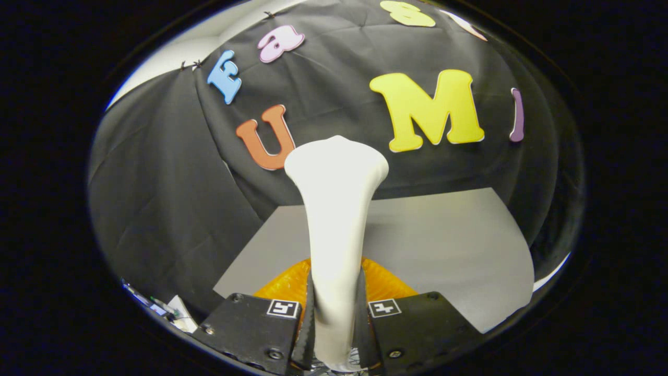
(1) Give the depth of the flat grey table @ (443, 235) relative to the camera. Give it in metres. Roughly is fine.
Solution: approx. 0.23 metres
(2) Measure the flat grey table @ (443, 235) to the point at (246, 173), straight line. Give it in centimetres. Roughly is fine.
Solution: approx. 82 centimetres
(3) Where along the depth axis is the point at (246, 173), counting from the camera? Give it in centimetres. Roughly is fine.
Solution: approx. 73 centimetres
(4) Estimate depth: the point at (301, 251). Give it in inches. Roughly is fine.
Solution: approx. 12 inches
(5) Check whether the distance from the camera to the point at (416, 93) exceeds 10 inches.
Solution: yes
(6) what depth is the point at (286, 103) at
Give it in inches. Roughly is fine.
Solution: approx. 21 inches
